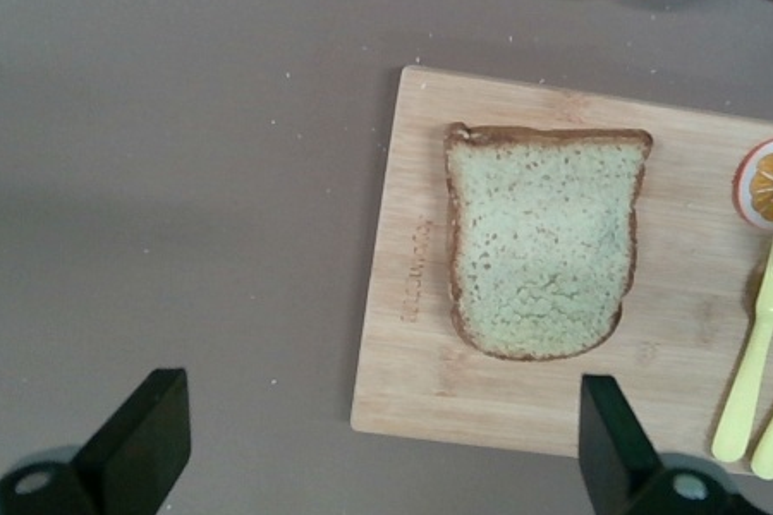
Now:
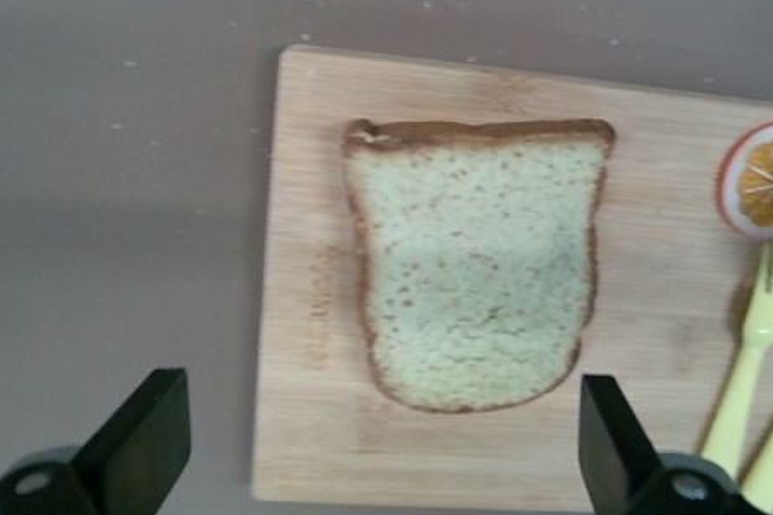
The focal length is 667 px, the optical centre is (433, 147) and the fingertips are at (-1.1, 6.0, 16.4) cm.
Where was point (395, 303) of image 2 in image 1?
[478, 266]
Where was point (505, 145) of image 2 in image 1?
[568, 144]
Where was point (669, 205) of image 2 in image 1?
[694, 200]
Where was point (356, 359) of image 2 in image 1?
[441, 314]
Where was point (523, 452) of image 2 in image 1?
[571, 403]
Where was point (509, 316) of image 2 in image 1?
[565, 281]
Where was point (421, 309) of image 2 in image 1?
[497, 272]
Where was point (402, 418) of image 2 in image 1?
[475, 366]
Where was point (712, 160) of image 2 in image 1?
[729, 165]
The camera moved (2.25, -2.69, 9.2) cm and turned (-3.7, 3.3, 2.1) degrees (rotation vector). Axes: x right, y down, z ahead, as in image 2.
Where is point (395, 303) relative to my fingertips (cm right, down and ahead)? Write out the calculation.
In image 1: (478, 266)
Lens distortion: small
Corrected for the turn = (478, 266) rotated by (3.7, -3.3, -2.1) degrees = (443, 221)
Shift in y = 221 - 303 = -82 px
Pixels from centre = 221 - 147 = 74 px
Depth = (focal length × move down - pixels from centre × move ahead) / shift = (667 × (-2.69) - 74 × 9.2) / (-82) = (-1794.23 - 680.8) / (-82) = -2475.03 / (-82) = 30.2 cm
Right of the camera = (x - centre x) × depth / focal length = (395 - 433) × 30.2 / 667 = -1.7 cm
Down from the camera = (y - centre y) × depth / focal length = (303 - 147) × 30.2 / 667 = 7.1 cm
From the fingertips = (right, down, depth) - fingertips = (-1.7, 7.1, 30.2) - (-1.1, 6.0, 16.4) = (-0.6, 1.1, 13.8) cm
Would the fingertips close on that exact spot? no
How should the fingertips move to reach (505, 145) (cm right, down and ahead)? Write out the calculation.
In image 1: (568, 144)
Lens distortion: small
Corrected for the turn = (568, 144) rotated by (3.7, -3.3, -2.1) degrees = (528, 97)
Shift in y = 97 - 145 = -48 px
Pixels from centre = 97 - 147 = -50 px
Depth = (focal length × move down - pixels from centre × move ahead) / shift = (667 × (-2.69) - (-50) × 9.2) / (-48) = (-1794.23 - (-460)) / (-48) = -1334.23 / (-48) = 27.8 cm
Right of the camera = (x - centre x) × depth / focal length = (505 - 433) × 27.8 / 667 = 3.0 cm
Down from the camera = (y - centre y) × depth / focal length = (145 - 147) × 27.8 / 667 = -0.1 cm
From the fingertips = (right, down, depth) - fingertips = (3.0, -0.1, 27.8) - (-1.1, 6.0, 16.4) = (4.1, -6.1, 11.4) cm
Would the fingertips close on that exact spot? no
